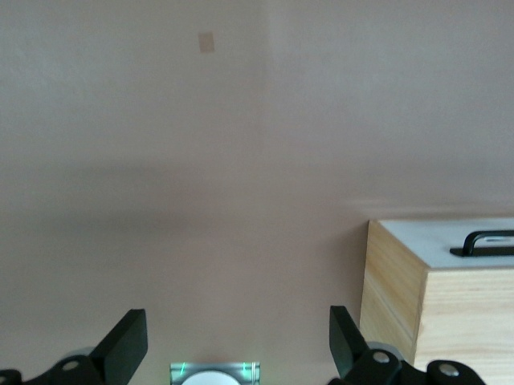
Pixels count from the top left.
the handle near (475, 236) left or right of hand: Right
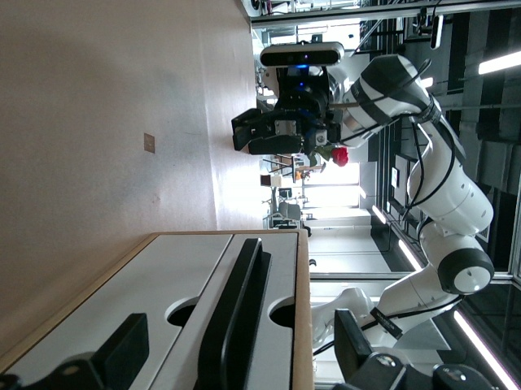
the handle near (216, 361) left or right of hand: Left
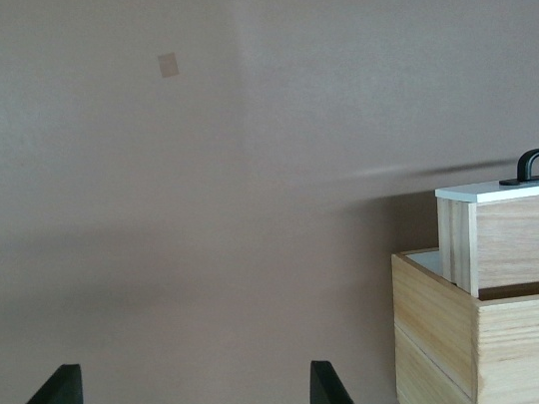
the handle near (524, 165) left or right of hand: Right
